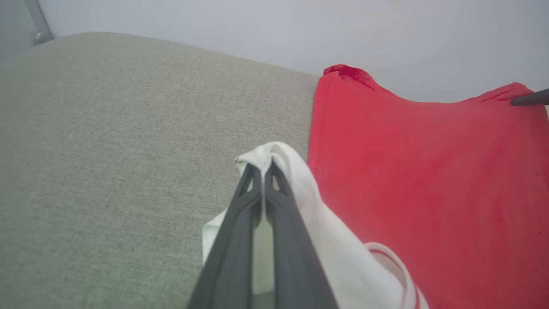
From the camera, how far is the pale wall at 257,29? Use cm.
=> About 48.5 cm.
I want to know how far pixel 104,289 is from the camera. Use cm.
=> It's 11.0 cm away.
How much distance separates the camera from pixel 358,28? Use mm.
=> About 466 mm.
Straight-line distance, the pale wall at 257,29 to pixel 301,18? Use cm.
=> About 10.4 cm, straight-line.
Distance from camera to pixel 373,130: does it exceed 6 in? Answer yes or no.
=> yes
